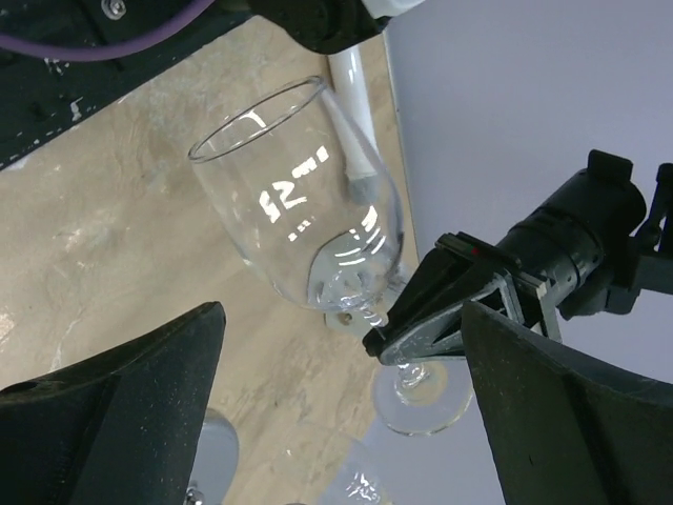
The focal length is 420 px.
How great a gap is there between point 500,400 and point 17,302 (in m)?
0.286

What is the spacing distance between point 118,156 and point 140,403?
0.800 feet

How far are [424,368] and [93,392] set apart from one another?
0.205 metres

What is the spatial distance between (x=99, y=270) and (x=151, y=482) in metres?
0.239

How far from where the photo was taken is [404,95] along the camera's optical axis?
2.034ft

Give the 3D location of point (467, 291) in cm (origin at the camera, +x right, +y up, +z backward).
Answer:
(6.8, -1.8, -23.1)

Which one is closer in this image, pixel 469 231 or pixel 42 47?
pixel 42 47

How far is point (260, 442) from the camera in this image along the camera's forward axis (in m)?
0.507

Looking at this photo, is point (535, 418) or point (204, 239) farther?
point (204, 239)

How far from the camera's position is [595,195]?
28.6 centimetres

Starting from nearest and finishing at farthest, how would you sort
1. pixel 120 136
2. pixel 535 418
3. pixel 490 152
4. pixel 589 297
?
pixel 535 418
pixel 120 136
pixel 589 297
pixel 490 152

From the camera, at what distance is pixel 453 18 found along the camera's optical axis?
0.508 meters

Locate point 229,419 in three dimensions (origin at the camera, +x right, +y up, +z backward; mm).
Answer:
(-126, -175, -450)

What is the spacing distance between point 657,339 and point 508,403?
2.519ft

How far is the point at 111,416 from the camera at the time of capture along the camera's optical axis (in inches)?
3.22

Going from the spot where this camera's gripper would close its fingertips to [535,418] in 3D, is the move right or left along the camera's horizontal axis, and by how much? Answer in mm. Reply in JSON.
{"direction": "right", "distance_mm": 42}

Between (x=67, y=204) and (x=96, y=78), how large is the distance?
0.082 metres

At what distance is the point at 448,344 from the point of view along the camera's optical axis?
0.246 m

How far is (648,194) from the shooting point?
1.732ft

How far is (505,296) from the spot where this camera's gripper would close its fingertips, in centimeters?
12.3

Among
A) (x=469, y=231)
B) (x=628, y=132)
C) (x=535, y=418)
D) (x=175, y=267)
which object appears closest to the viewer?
(x=535, y=418)

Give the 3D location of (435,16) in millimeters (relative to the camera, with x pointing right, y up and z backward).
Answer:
(115, 306, -517)

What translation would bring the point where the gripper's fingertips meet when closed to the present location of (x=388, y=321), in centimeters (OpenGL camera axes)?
(2.7, -1.9, -9.5)

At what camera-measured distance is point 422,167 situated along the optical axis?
70.1cm

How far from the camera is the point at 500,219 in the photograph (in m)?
0.689

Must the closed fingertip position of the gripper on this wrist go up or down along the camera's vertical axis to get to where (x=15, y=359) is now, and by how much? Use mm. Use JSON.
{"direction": "down", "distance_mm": 46}

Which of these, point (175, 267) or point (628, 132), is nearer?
point (175, 267)
